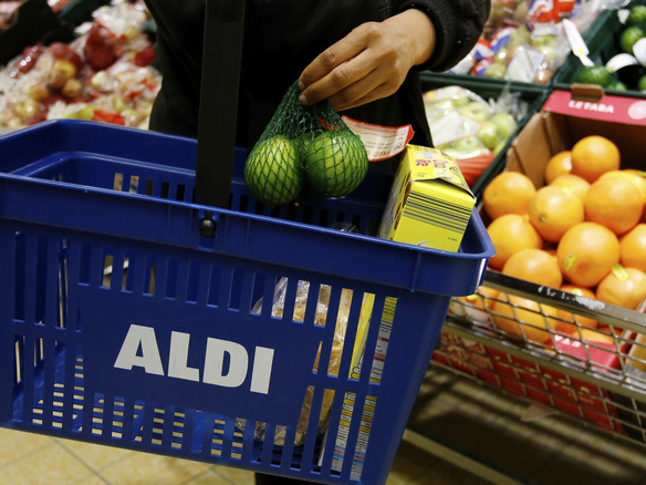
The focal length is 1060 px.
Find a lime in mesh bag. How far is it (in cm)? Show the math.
Pixel: (304, 154)
Endpoints: (246, 169), (361, 141)
Apparent size = √((361 - 246)² + (169 - 141)²) = 118 px
Real size ≈ 9.9 cm
Distance = focal length · real size / apparent size = 1060 · 9.9 / 118 = 88.9 cm
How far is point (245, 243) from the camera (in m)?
0.779
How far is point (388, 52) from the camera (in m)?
0.895
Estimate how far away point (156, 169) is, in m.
0.970
